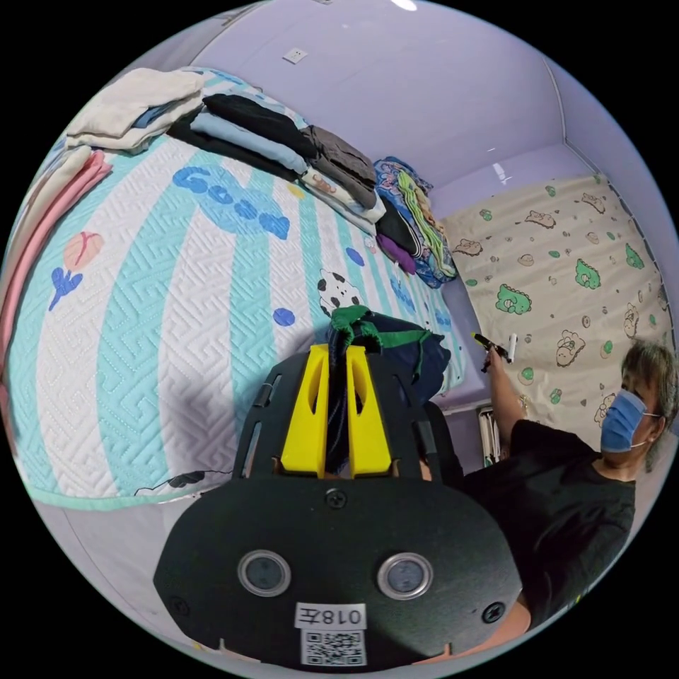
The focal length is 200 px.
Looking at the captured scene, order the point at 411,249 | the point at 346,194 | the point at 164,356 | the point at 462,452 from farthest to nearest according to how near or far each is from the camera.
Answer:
1. the point at 462,452
2. the point at 411,249
3. the point at 346,194
4. the point at 164,356

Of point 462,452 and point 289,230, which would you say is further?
point 462,452

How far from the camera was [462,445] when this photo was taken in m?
1.187

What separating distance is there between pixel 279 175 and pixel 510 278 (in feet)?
5.290

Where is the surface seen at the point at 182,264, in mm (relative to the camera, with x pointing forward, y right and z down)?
(209, -219, -110)

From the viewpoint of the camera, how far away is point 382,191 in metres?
1.234

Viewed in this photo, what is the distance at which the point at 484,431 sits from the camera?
990mm

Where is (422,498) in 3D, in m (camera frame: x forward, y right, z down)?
(0.045, 0.024, 0.045)

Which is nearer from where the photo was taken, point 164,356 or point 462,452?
point 164,356

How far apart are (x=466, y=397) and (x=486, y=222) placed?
4.941 ft

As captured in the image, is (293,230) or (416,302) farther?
(416,302)

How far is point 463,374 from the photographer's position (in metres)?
1.426

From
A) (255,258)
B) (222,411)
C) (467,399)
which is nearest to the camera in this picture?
(222,411)

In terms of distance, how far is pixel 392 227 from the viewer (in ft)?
2.850

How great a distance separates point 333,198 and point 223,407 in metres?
0.712

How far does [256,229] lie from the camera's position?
0.344m

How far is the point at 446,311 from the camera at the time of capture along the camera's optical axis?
1.557 metres

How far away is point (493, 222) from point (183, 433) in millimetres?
2116

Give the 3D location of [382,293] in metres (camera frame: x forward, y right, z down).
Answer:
(0.700, 0.149, -0.184)

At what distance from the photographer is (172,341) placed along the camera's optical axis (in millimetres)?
179

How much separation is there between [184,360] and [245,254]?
21.5 centimetres

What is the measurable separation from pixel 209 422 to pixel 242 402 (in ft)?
0.168

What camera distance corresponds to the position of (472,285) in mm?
1312
